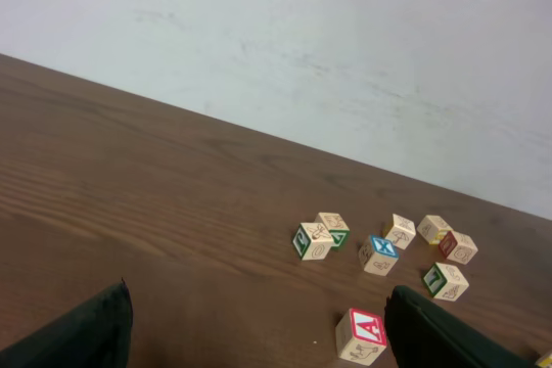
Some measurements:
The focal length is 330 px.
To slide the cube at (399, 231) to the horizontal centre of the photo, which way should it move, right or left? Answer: Left.
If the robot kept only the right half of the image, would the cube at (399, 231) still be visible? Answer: Yes.
